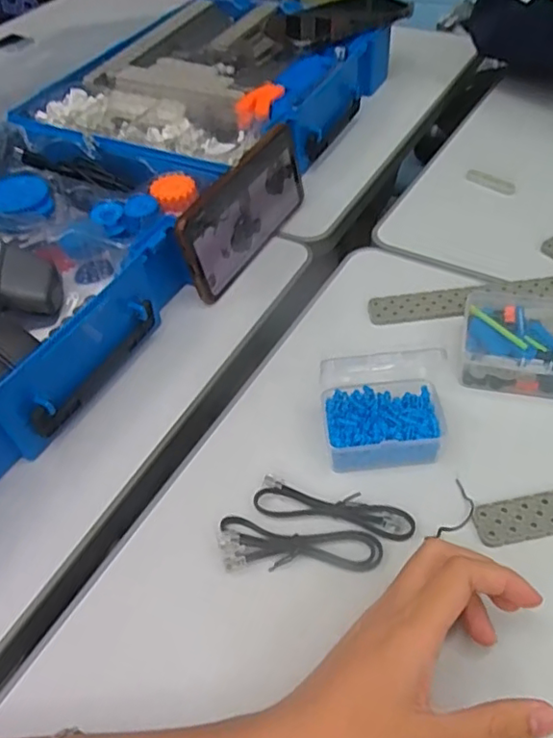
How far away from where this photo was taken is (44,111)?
1.994ft

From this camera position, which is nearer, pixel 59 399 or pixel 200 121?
pixel 59 399

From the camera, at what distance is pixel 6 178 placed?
0.528 meters

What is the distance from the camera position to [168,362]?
44.4 cm

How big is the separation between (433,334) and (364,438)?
0.122 metres

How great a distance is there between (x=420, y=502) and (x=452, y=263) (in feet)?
0.742

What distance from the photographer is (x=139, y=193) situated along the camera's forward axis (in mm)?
485

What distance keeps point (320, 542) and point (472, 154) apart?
1.482 ft

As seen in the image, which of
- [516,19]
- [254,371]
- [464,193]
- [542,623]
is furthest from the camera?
[516,19]

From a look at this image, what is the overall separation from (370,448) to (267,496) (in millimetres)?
70

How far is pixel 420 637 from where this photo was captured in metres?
0.250

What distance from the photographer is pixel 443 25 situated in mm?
1080

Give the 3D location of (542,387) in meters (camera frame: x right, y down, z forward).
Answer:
(0.182, 0.013, 0.400)

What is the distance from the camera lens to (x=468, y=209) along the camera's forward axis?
54.6 centimetres

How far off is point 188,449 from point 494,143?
0.459 meters

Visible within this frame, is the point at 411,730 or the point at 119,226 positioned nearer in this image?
the point at 411,730

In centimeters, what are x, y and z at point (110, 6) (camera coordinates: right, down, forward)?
(-28.6, -62.5, 108.0)

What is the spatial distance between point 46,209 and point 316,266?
22.6 centimetres

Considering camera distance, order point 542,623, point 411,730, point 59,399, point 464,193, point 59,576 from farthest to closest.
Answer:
point 464,193 > point 59,399 > point 59,576 > point 542,623 > point 411,730

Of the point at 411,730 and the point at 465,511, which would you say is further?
the point at 465,511

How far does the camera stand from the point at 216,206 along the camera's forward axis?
1.527 feet

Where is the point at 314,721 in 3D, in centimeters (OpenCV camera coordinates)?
(1.6, 14.6, 24.0)

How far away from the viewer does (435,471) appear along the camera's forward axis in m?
0.368
